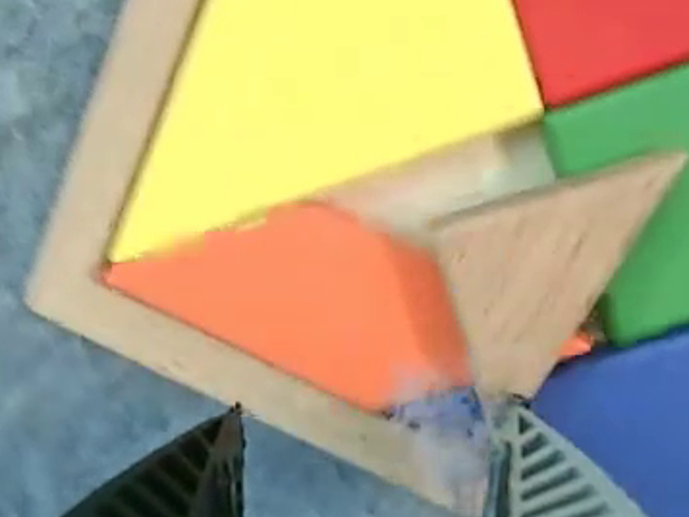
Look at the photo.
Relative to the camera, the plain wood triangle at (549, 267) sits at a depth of 122 mm.
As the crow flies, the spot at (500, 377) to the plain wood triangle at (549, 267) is 18 mm.
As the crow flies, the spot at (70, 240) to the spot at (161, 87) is 28 mm.
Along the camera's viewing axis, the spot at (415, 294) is 133 mm out.
